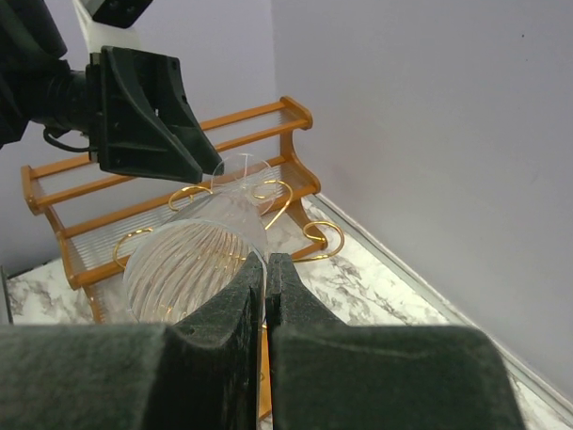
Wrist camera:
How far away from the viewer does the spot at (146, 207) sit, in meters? 0.717 m
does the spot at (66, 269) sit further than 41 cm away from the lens yes
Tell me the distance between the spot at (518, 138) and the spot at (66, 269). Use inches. 28.5 in
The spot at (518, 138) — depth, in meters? 0.524 m
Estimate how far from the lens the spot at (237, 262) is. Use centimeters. 18.0 cm
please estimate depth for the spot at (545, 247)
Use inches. 21.8 in
